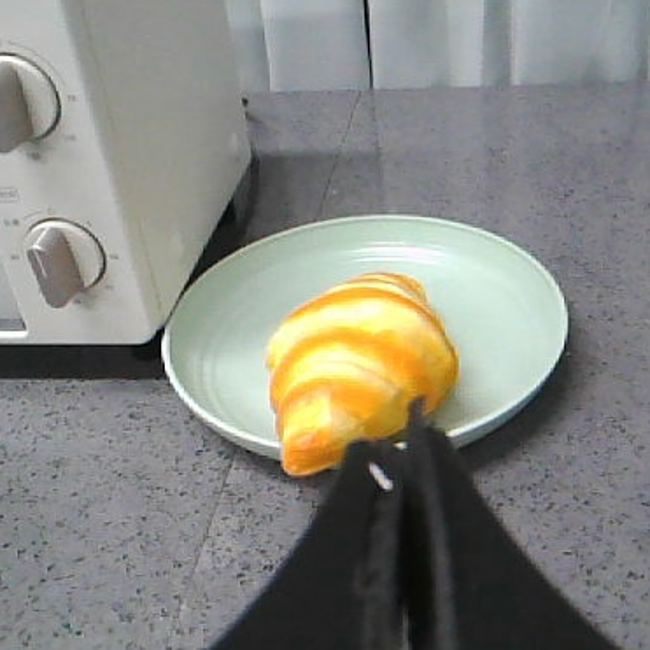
[request] If the two vertical halves of the frame changed places, would the part of the plate at <503, 288> be found to the left of the centre line?
[reply] yes
[request] Does the right half of the photo contain less or more of the plate at <503, 288> than the left half?
[reply] more
